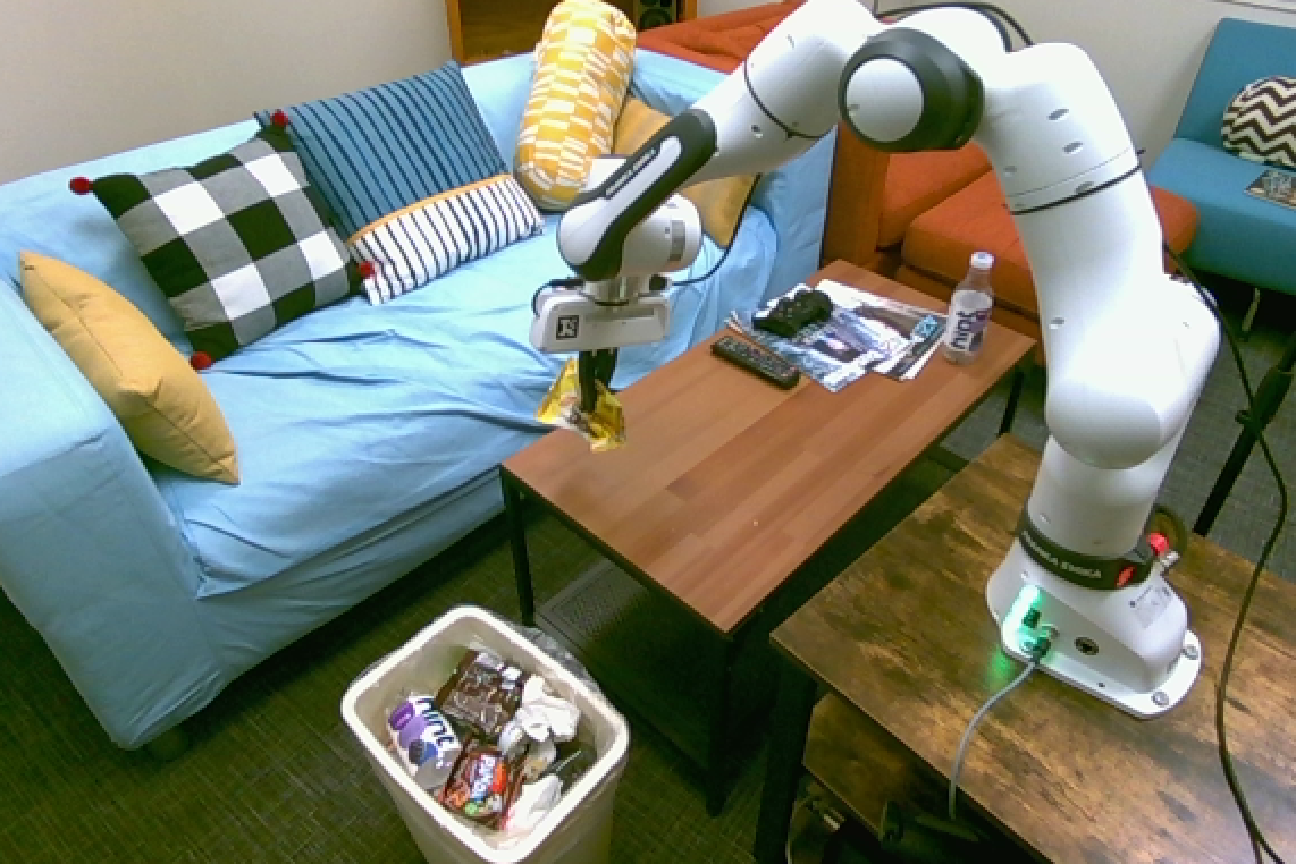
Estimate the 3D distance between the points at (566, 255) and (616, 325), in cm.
19.6
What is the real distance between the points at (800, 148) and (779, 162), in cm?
2.7
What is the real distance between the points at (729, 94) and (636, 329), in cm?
40.7
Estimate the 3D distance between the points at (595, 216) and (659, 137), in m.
0.12
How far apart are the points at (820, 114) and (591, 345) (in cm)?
46.0
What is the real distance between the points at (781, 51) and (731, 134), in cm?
9.2
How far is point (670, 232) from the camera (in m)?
1.05
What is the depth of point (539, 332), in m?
1.14
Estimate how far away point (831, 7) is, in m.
0.82
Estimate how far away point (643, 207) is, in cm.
95.1
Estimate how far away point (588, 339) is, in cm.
118.1
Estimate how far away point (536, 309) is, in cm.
113.7
